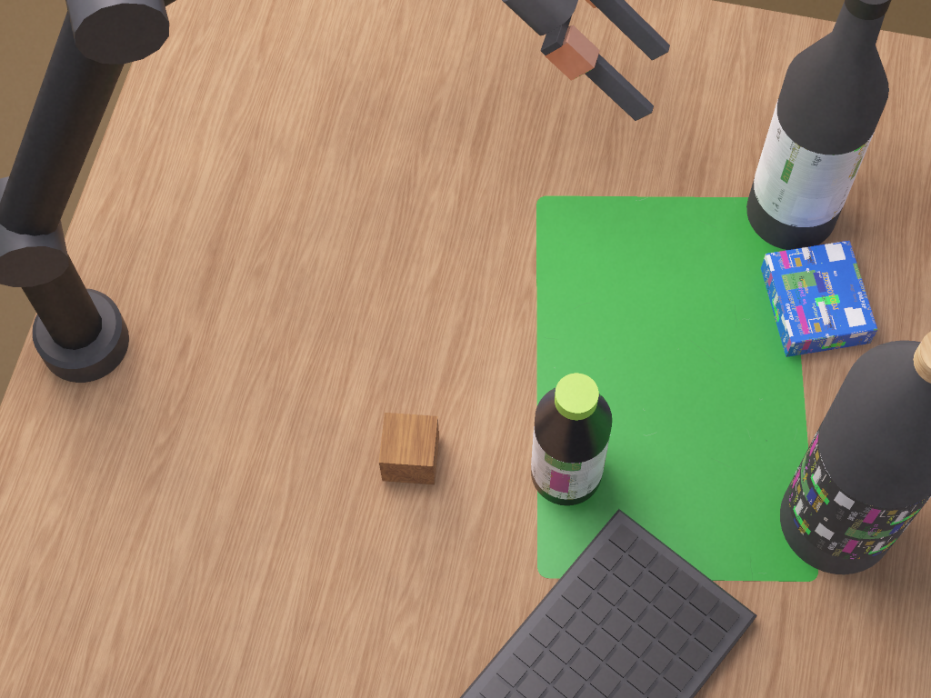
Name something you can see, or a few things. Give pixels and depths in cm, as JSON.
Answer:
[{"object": "cube", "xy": [409, 448], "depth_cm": 117.4}]

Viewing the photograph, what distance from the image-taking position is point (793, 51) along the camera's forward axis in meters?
1.372

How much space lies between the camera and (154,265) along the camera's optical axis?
1290 millimetres

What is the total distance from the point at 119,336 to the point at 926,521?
64.8 centimetres

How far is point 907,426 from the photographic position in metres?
0.942

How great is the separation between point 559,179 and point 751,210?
164mm

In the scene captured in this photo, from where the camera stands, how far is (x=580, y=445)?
109.1 centimetres

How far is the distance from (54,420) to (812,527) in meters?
0.596

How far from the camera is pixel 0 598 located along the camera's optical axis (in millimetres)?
1172

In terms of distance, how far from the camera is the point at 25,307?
7.654ft

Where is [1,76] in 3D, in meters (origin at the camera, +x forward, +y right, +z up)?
(2.509, -0.756, 0.443)

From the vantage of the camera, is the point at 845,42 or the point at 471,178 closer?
the point at 845,42

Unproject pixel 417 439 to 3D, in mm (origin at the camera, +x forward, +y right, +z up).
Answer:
(1177, -36, -69)

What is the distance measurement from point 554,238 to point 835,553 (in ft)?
1.159

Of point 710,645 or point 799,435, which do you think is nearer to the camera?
point 710,645

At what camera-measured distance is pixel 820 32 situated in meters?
1.380

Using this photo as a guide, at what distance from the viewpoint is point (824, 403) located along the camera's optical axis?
1.230 metres
